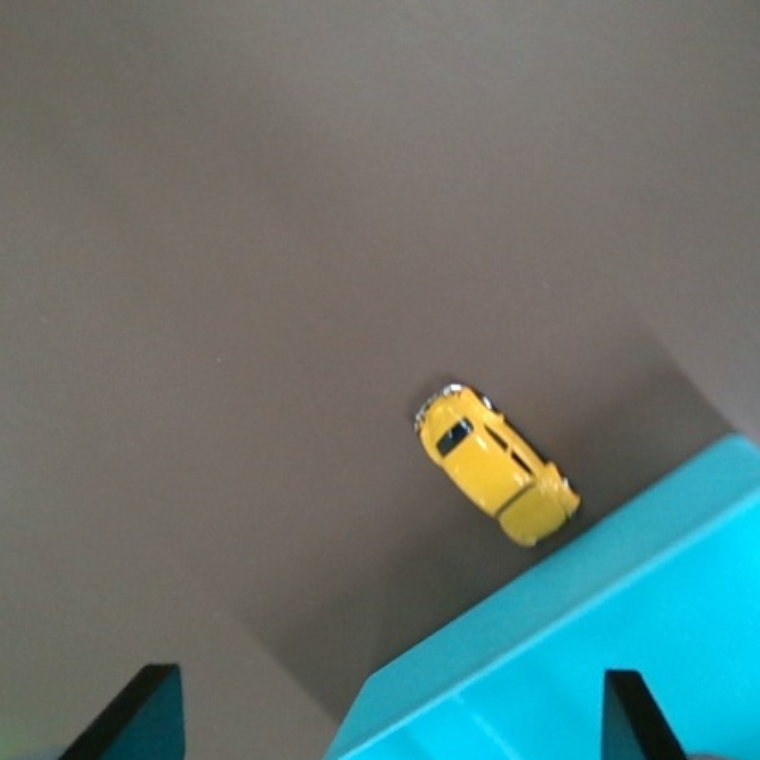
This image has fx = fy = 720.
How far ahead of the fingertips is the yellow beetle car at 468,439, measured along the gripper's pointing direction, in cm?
Roughly 24.6 cm ahead of the tips.
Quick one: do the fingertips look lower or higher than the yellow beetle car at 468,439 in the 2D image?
The fingertips are lower in the 2D image.
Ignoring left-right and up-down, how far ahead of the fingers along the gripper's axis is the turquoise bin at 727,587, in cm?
27.3 cm in the pointing direction.
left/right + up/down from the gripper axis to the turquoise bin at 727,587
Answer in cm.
It's 18.9 cm right and 7.4 cm down.
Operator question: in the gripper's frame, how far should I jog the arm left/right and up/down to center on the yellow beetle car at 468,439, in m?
Go 0.026 m right and 0.023 m up.
